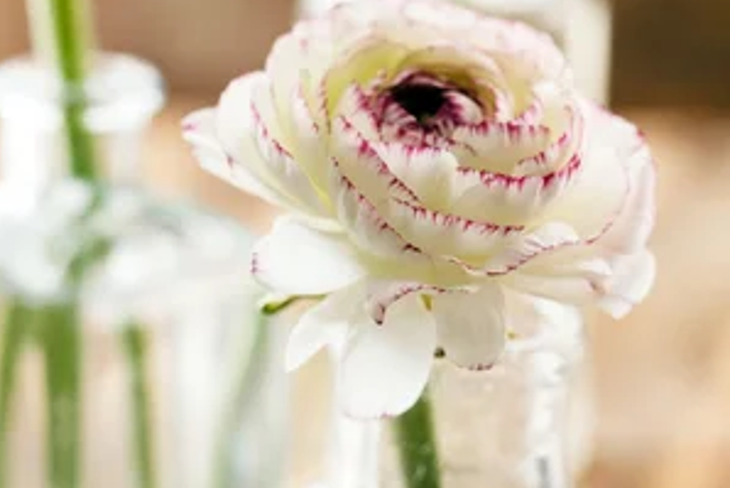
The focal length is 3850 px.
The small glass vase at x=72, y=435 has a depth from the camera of 59.6 cm.
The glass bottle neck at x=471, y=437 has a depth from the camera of 54.1 cm.
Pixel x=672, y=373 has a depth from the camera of 75.6 cm.
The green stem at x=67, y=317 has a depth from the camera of 59.4 cm.
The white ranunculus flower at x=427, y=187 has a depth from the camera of 49.3 cm.
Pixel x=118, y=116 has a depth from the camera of 59.1 cm.
